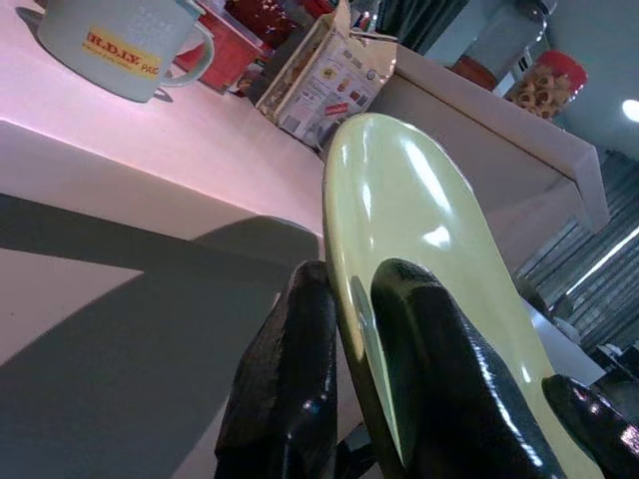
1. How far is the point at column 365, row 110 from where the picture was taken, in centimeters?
78.0 centimeters
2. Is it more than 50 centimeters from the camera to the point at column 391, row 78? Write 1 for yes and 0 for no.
1
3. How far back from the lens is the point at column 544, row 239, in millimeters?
613 millimeters
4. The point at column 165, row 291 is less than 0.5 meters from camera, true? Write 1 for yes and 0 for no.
1
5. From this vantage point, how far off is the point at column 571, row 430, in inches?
9.1 inches
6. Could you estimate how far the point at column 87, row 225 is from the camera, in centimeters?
22.8 centimeters
